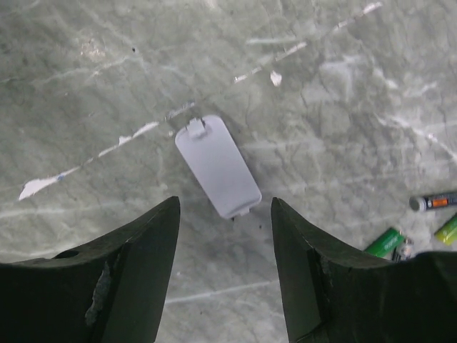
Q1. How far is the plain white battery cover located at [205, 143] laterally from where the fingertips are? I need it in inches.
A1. left: 0.4

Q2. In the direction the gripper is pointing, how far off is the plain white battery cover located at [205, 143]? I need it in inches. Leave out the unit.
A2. 1.1

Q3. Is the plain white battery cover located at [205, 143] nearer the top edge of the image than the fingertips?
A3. yes

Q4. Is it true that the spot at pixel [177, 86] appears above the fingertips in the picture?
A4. yes

